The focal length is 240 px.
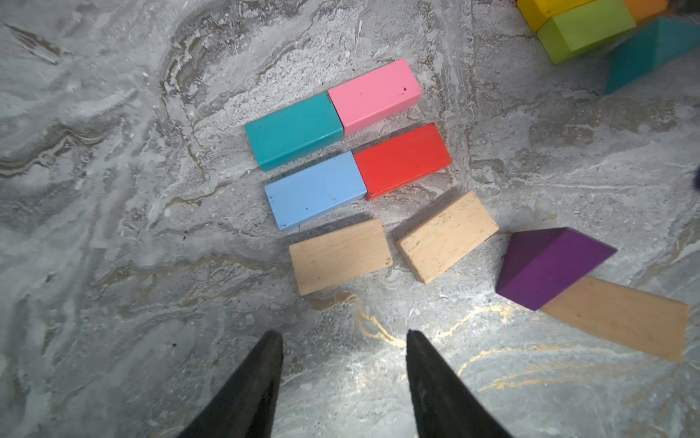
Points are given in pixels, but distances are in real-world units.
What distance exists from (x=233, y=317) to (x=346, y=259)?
0.263 ft

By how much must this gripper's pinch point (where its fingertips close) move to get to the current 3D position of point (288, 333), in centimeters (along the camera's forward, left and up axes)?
(6.0, 3.6, -2.5)

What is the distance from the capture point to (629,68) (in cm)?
17.7

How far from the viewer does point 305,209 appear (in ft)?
0.50

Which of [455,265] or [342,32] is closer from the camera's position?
[455,265]

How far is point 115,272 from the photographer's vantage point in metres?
0.16

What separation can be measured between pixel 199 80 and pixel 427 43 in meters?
0.17

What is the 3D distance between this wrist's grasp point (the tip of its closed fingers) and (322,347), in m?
0.07

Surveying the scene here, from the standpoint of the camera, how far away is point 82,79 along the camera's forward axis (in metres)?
0.18

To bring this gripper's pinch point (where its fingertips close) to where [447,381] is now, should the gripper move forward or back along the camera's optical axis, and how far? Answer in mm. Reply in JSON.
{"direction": "back", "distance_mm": 27}

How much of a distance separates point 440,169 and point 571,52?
0.441ft

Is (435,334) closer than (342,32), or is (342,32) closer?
(435,334)

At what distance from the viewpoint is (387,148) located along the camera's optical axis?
160mm

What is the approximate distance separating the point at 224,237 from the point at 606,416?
0.27 m

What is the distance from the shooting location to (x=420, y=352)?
0.08 m

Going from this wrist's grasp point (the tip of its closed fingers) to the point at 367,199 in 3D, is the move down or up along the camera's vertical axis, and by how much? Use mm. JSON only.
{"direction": "up", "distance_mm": 56}

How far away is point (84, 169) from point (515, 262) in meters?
0.29

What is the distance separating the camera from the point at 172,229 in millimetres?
163

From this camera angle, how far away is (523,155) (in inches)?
7.04

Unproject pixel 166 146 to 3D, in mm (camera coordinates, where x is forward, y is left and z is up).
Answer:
(171, 125, 40)

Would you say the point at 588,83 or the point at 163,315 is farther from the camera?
the point at 588,83

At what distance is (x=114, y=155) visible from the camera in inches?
6.66

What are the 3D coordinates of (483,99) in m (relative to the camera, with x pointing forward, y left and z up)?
(0.185, -0.105, 0.076)

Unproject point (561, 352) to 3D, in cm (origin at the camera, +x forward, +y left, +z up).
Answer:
(15.8, -14.0, -8.8)

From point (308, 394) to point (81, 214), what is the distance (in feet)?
0.61
